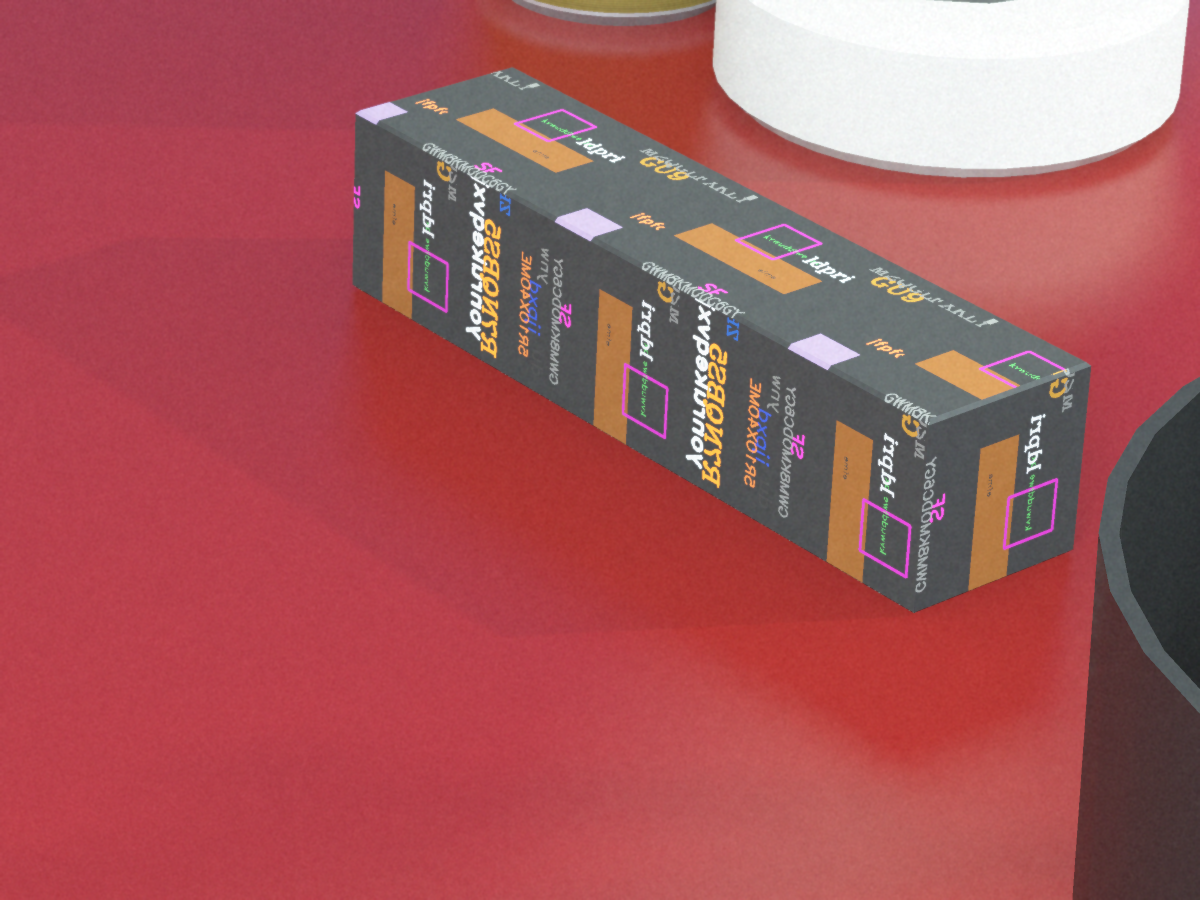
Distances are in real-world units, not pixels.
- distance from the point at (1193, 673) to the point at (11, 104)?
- 42.7cm
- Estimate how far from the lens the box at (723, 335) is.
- 91.7cm
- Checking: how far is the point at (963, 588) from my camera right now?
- 90.2cm
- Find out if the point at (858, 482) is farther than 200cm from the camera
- no
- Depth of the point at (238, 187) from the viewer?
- 105.6cm
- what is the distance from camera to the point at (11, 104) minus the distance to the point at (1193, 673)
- 33.9cm
